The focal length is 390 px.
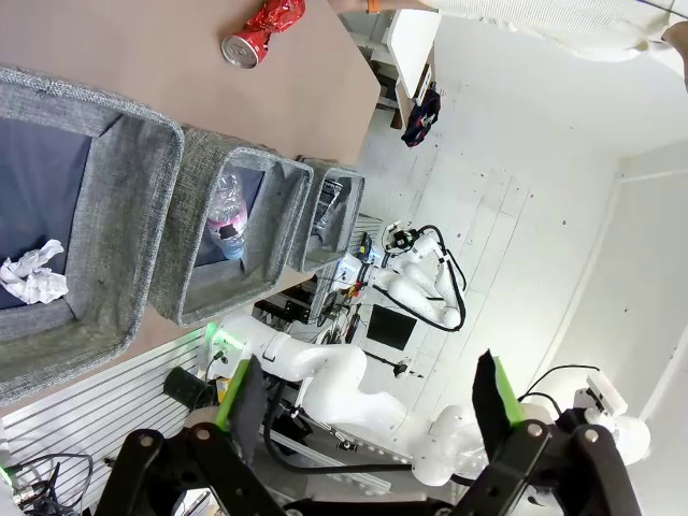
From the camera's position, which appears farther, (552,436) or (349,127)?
(349,127)

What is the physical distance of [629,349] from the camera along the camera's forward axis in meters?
2.323

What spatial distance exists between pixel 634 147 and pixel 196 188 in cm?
393.1

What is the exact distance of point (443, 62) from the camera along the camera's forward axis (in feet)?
9.672

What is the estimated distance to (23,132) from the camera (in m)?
0.213

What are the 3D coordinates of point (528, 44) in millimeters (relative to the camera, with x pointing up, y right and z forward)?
(1466, 1210, 2132)

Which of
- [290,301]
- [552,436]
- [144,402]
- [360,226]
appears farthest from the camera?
[360,226]

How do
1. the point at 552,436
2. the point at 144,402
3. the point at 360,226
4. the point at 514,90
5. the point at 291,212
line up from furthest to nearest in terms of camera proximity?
the point at 514,90, the point at 360,226, the point at 144,402, the point at 291,212, the point at 552,436

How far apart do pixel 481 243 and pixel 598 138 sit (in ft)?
5.313

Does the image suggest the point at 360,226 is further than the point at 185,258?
Yes

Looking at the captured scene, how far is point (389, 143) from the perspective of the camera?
142.27 inches

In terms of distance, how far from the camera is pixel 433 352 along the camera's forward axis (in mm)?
3793

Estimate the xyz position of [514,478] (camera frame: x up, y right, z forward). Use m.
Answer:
(-0.050, 0.038, 0.075)

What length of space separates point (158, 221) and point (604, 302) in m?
3.565

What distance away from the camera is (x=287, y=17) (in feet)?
1.366

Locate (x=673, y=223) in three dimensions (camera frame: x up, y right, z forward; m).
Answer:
(0.311, 2.502, 2.237)

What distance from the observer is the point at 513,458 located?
3.17 inches

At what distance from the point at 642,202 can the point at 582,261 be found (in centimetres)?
89.2

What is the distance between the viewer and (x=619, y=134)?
279.4 cm

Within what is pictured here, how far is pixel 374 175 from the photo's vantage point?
12.079ft

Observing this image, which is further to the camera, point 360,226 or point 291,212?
point 360,226

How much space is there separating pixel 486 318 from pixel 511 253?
0.687 meters

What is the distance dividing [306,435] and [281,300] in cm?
224.5
